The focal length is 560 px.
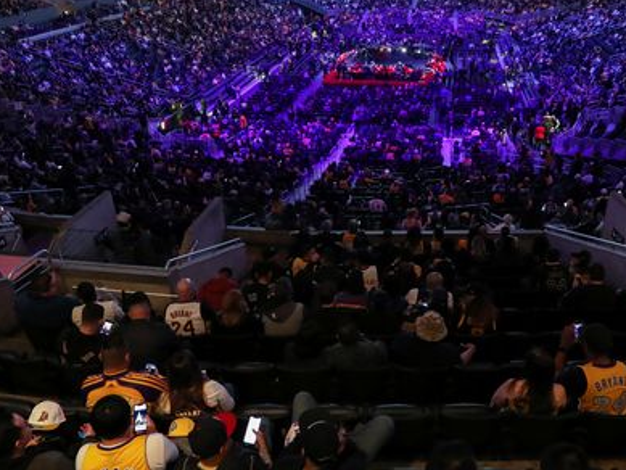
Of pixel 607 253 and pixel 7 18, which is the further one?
pixel 7 18

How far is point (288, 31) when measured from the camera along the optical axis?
40955 mm

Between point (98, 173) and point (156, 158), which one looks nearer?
point (98, 173)

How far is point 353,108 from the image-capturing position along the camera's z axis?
26.3 metres

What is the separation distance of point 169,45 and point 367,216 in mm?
25418

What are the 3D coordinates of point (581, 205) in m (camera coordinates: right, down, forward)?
(5.90, -0.65, 11.84)

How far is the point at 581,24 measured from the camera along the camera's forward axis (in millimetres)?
34044

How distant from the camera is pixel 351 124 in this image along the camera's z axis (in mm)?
24977

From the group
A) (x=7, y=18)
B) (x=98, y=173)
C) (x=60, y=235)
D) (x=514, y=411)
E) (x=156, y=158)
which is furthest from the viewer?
(x=7, y=18)

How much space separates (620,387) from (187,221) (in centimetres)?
809

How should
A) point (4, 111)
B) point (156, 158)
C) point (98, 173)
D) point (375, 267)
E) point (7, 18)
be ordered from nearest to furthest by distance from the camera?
point (375, 267) → point (98, 173) → point (156, 158) → point (4, 111) → point (7, 18)

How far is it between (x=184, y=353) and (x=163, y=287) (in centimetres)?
370

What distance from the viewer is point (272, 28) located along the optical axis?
1601 inches

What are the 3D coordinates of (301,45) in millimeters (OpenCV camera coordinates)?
(-661, -13060, 38740)

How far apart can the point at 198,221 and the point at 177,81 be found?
2142cm

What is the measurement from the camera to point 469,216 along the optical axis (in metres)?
11.9

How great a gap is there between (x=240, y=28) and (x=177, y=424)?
129 ft

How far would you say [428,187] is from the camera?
14952 millimetres

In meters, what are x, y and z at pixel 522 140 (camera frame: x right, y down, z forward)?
(8.56, -3.83, 22.17)

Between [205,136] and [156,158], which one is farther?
[205,136]

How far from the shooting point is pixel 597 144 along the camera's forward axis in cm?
1869

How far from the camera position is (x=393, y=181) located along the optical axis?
15466 millimetres

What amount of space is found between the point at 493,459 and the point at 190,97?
26.2m
